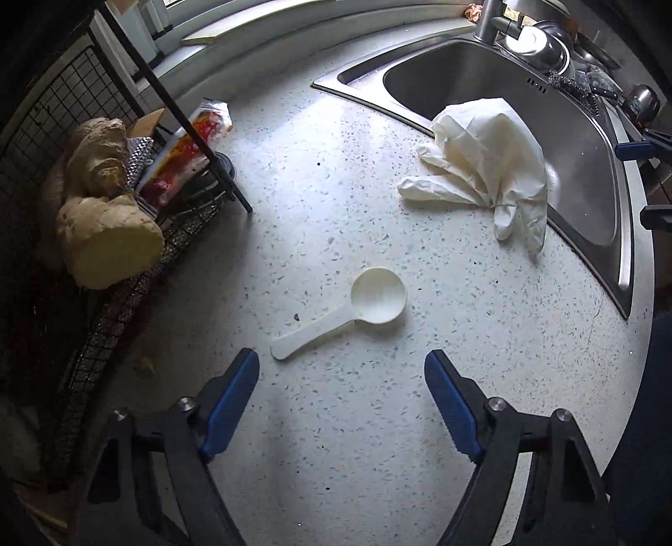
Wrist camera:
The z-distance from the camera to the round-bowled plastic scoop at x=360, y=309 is 13.9 cm.
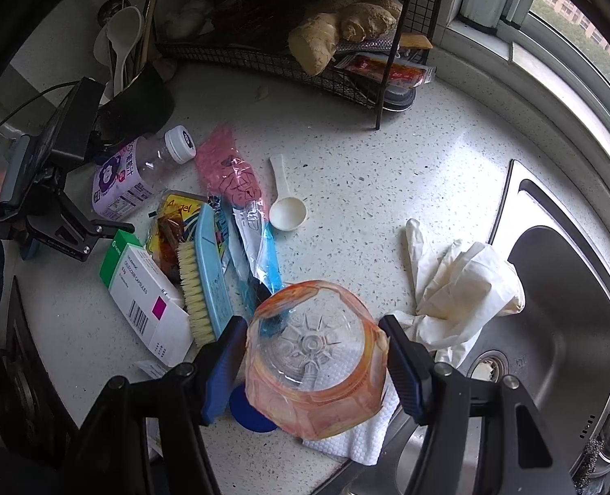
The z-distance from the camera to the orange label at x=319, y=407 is 8.7 cm.
